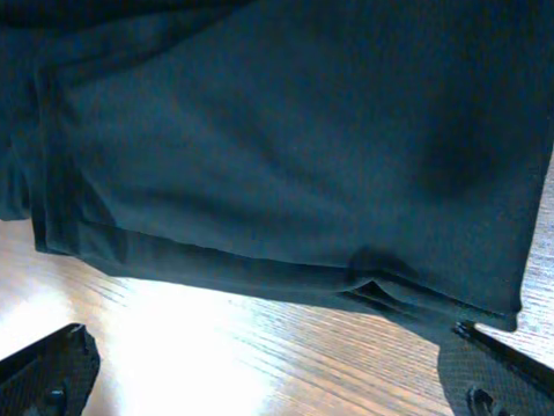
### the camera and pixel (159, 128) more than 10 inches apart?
no

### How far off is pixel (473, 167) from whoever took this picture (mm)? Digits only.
139

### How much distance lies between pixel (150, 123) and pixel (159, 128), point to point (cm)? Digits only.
0.6

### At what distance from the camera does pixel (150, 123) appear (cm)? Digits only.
20.2

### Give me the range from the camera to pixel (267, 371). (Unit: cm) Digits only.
24.8

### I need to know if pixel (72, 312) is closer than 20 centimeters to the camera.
no

